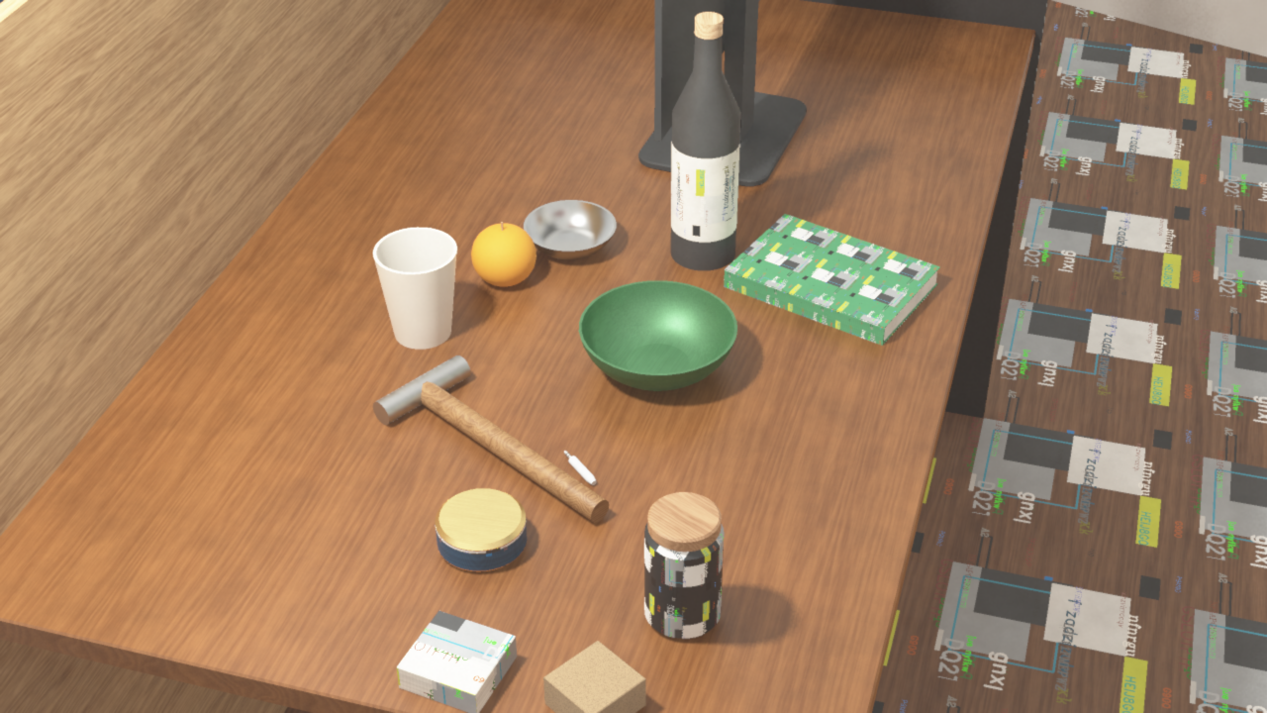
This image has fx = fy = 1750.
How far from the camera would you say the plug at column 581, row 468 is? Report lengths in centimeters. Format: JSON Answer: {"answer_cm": 173}
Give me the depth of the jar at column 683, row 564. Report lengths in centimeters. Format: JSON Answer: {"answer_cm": 150}
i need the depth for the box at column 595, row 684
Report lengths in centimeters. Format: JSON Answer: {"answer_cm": 147}
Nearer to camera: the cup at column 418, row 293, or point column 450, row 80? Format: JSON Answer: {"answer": "cup at column 418, row 293"}
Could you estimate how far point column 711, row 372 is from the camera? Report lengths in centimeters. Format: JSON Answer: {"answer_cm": 182}
